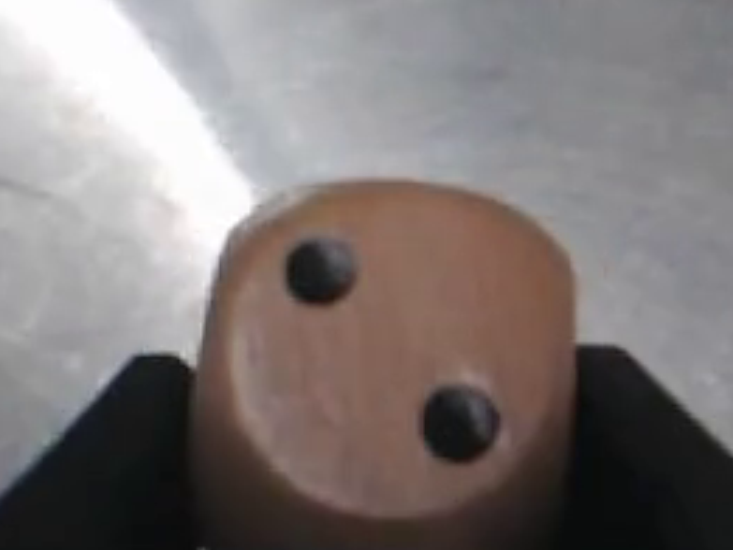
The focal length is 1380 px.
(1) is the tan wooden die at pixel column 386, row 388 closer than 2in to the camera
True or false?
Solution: false
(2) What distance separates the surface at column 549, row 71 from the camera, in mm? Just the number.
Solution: 163
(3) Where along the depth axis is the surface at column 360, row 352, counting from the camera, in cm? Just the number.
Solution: 10.4
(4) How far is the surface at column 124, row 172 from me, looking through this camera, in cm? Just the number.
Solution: 16.1
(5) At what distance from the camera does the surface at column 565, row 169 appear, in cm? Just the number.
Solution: 15.9
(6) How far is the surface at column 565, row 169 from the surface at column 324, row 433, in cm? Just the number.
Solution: 6.7
